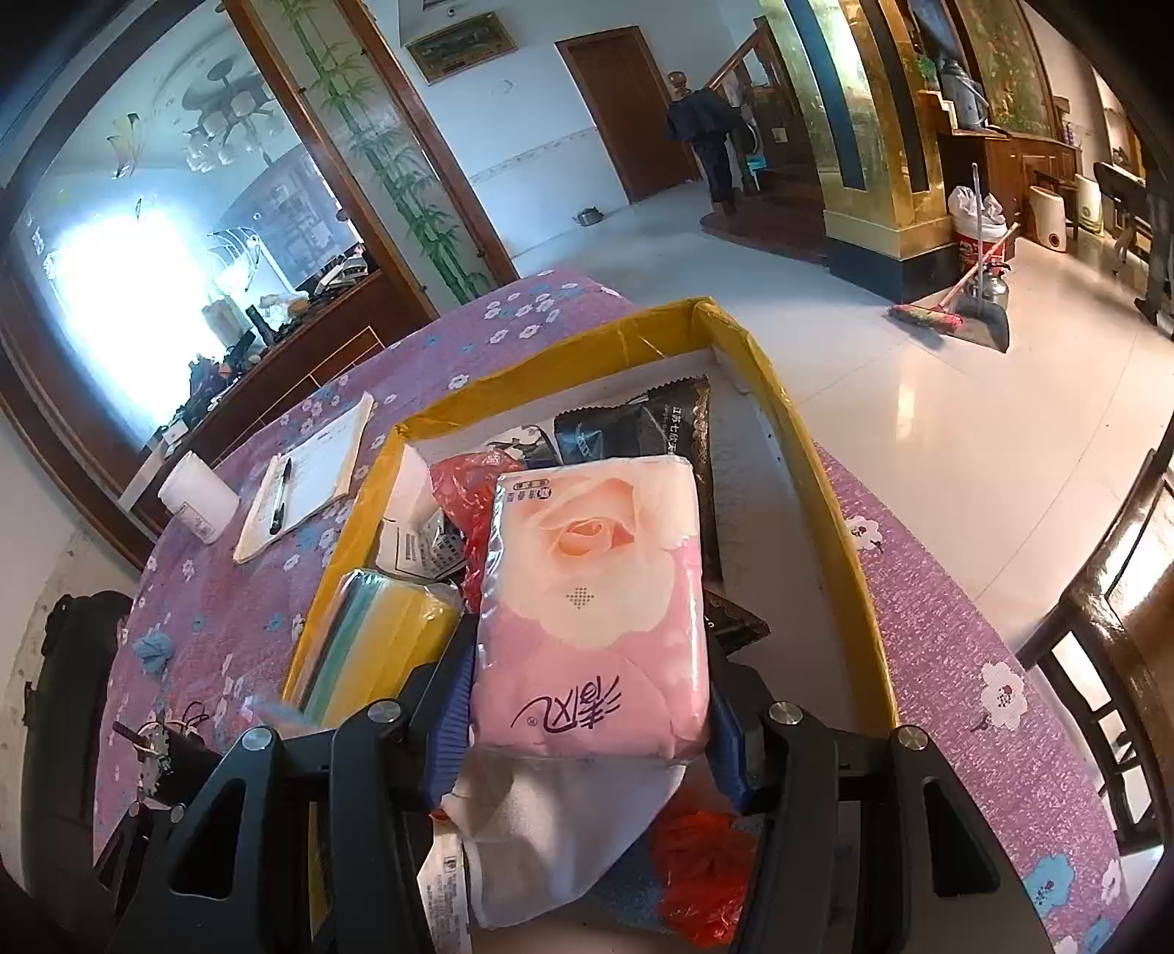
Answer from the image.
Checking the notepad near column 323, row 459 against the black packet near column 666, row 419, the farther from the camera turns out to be the notepad.
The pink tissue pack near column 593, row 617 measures 5.2 centimetres across.
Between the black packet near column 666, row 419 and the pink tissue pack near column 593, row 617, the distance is 9.4 centimetres.
